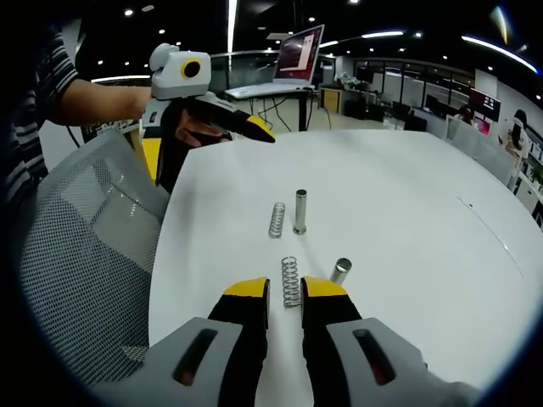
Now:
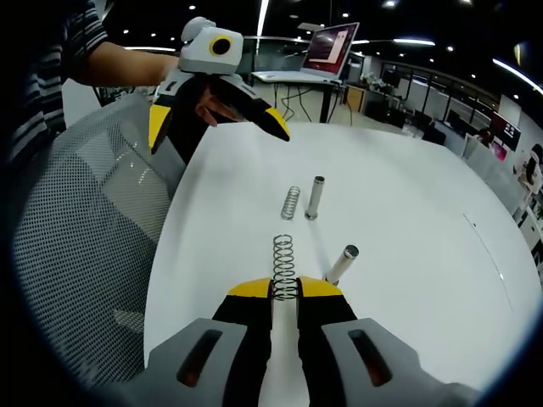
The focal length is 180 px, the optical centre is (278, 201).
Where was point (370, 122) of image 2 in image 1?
[350, 121]
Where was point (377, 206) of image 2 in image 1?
[367, 207]
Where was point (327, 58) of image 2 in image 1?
[298, 66]
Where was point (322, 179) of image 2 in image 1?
[304, 192]
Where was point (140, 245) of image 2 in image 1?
[135, 278]
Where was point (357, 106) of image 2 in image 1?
[335, 107]
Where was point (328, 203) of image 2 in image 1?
[316, 213]
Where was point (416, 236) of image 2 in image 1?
[411, 231]
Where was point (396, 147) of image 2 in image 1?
[378, 142]
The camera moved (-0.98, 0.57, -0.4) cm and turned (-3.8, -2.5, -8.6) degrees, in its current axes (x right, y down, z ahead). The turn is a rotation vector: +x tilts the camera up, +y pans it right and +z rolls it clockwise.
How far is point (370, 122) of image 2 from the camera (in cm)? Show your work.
In image 1: (350, 121)
Lens distortion: too large to triangulate
Estimated depth: about 359.7 cm
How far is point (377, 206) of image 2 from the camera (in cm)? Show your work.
In image 1: (367, 207)
Lens distortion: too large to triangulate
Estimated depth: about 25.2 cm
